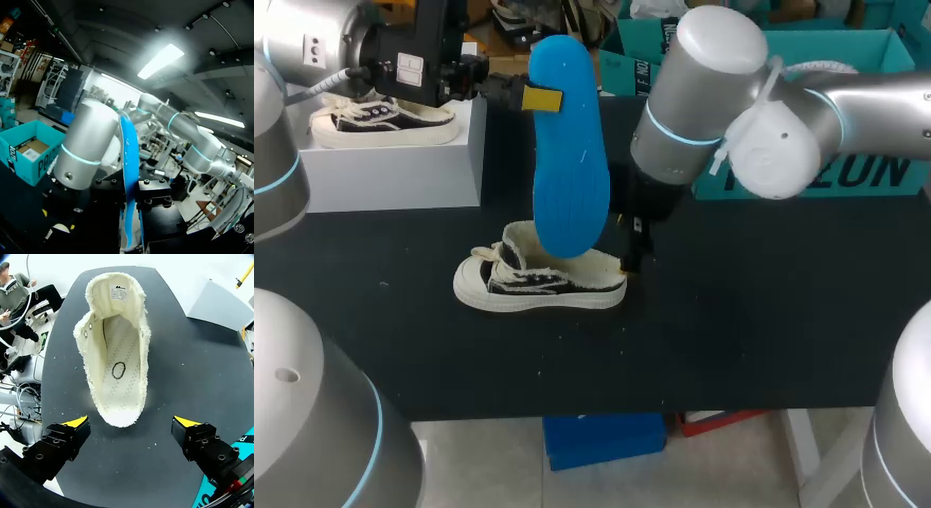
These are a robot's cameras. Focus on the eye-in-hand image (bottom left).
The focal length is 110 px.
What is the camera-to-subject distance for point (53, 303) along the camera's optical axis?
89.4 centimetres

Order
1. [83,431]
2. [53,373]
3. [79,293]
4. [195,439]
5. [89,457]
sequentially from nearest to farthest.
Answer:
1. [195,439]
2. [83,431]
3. [89,457]
4. [53,373]
5. [79,293]

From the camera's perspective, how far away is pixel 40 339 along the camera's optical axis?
1.05 metres

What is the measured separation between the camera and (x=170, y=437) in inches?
7.10

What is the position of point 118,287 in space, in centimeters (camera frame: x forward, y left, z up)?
(11.1, 1.4, 12.5)

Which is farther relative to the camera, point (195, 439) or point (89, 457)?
point (89, 457)

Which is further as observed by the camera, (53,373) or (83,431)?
(53,373)

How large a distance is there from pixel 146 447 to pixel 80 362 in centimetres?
20.6

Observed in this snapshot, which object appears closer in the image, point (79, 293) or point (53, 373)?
point (53, 373)

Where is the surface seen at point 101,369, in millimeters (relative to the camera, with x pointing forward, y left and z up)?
(178, 41, 19)

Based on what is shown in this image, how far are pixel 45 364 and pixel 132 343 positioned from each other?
0.670ft

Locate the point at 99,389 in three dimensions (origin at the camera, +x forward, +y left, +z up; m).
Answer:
(0.161, 0.041, -0.012)

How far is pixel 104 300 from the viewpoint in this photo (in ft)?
0.41

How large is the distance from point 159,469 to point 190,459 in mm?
159

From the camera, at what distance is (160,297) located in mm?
256

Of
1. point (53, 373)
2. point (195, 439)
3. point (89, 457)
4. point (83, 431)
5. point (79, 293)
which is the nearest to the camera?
point (195, 439)

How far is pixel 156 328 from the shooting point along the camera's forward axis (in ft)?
0.75

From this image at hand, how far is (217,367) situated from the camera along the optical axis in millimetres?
210

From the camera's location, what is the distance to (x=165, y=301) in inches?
9.94

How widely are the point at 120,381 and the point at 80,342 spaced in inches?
3.86

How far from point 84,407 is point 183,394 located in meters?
0.19

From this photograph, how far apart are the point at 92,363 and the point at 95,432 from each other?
12.3 centimetres

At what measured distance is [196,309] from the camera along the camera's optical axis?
208 mm
